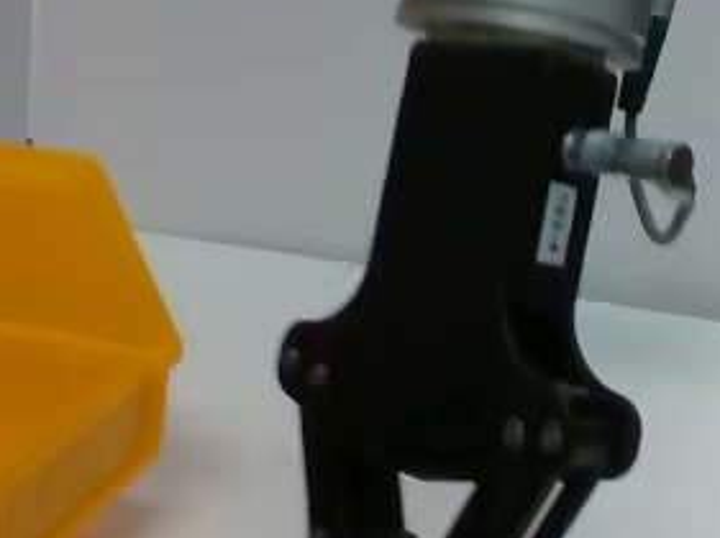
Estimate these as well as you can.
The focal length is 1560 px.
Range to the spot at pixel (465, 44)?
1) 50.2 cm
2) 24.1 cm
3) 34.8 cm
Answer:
3)
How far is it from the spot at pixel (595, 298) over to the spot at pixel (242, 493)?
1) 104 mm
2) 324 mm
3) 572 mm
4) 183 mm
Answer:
2)
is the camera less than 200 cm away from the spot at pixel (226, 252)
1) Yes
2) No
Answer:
1)
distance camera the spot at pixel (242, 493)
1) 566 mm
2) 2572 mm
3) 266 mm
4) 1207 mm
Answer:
1)
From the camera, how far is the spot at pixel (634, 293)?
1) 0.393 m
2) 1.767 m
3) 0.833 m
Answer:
3)
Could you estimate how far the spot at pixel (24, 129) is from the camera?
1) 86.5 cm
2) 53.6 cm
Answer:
1)
